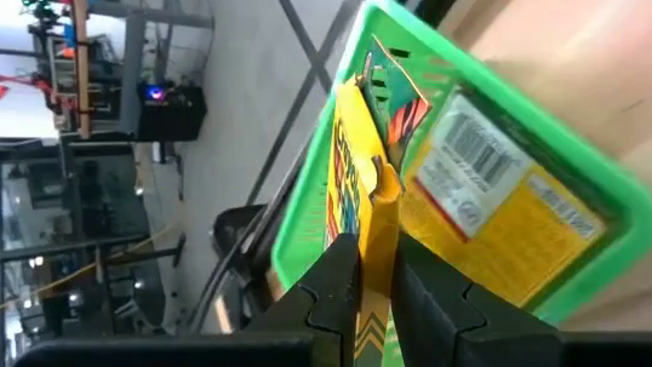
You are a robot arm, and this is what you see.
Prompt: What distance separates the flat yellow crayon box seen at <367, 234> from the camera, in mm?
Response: ~91 mm.

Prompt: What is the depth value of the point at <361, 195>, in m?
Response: ~0.099 m.

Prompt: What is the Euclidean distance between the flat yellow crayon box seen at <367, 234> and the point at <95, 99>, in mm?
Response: ~3627 mm.

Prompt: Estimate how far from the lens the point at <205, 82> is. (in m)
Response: ~3.165 m.

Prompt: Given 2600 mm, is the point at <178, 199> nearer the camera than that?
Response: No.

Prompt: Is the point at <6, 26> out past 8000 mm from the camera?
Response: No.

